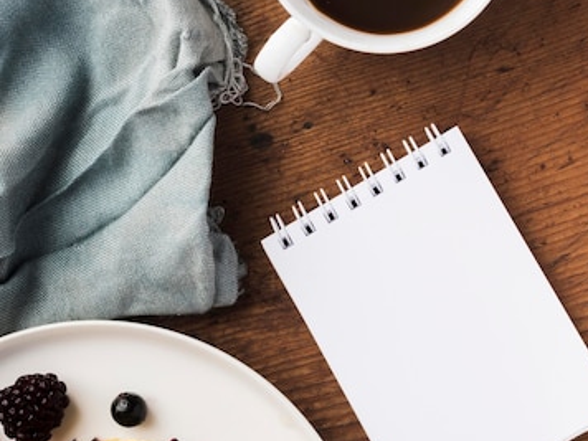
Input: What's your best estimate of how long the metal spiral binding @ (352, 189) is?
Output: about 64 millimetres
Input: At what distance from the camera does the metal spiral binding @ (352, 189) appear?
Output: about 531 millimetres
